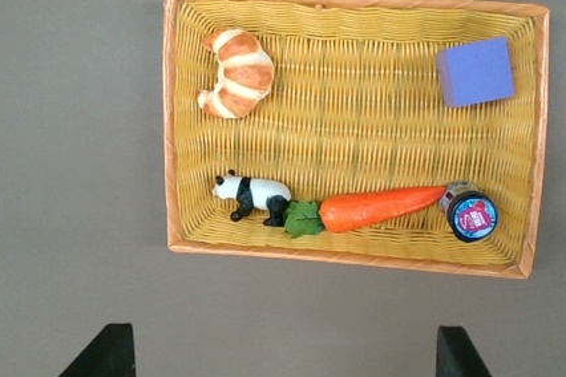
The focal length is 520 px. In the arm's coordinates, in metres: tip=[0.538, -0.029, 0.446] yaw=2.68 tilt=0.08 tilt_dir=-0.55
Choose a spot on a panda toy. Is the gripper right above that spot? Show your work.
Panda toy: at (253, 193)
Spot straight below the gripper: (339, 184)
Gap right in the picture: about -0.097 m
Gap up in the picture: about -0.006 m
Picture right, in the arm's axes = (cos(yaw), sin(yaw)) = (cos(2.68), sin(2.68)) = (-0.895, 0.445)
Picture up, in the arm's axes = (-sin(yaw), cos(yaw)) = (-0.445, -0.895)
Move = gap right * picture right + gap up * picture up = -0.097 * (-0.895, 0.445) + (-0.006) * (-0.445, -0.895) = (0.089, -0.038) m
New position = tip + move = (0.538, -0.029) + (0.089, -0.038) = (0.627, -0.067) m
Length of the move = sqrt(0.089^2 + (-0.038)^2) = 0.097 m
Lined up (within 0.02 m)? 0.097 >= 0.02, so no
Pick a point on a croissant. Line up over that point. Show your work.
Croissant: at (247, 69)
Spot straight below the gripper: (339, 184)
Gap right in the picture: about -0.094 m
Gap up in the picture: about 0.131 m
Picture right, in the arm's axes = (cos(yaw), sin(yaw)) = (cos(2.68), sin(2.68)) = (-0.895, 0.445)
Picture up, in the arm's axes = (-sin(yaw), cos(yaw)) = (-0.445, -0.895)
Move = gap right * picture right + gap up * picture up = -0.094 * (-0.895, 0.445) + 0.131 * (-0.445, -0.895) = (0.026, -0.159) m
New position = tip + move = (0.538, -0.029) + (0.026, -0.159) = (0.564, -0.188) m
Length of the move = sqrt(0.026^2 + (-0.159)^2) = 0.161 m
Already lined up (within 0.02 m)? 0.161 >= 0.02, so no
